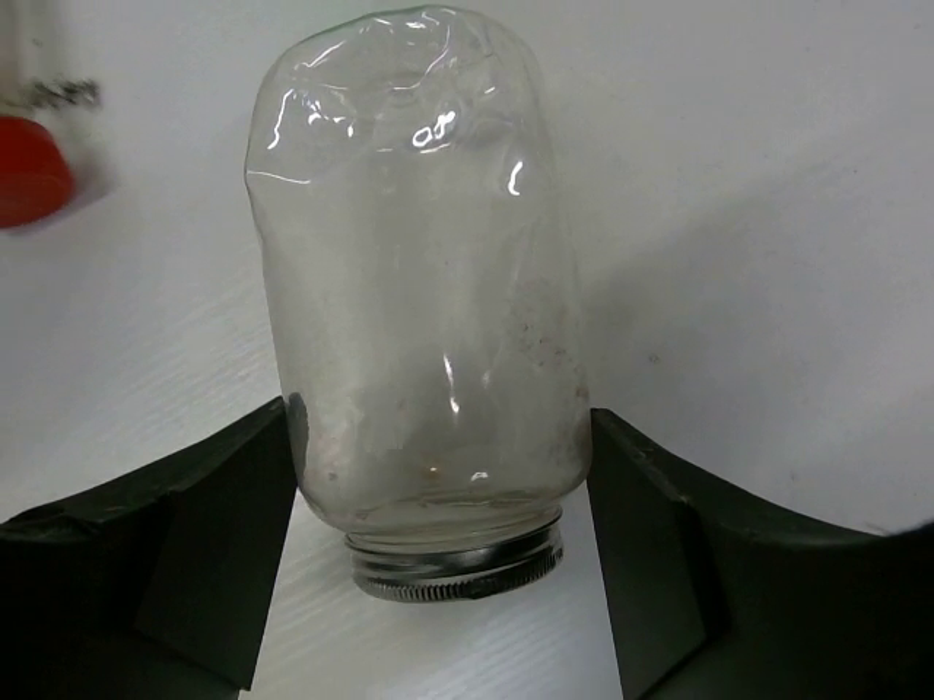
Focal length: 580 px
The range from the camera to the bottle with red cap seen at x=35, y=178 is one hundred eighty-one millimetres.
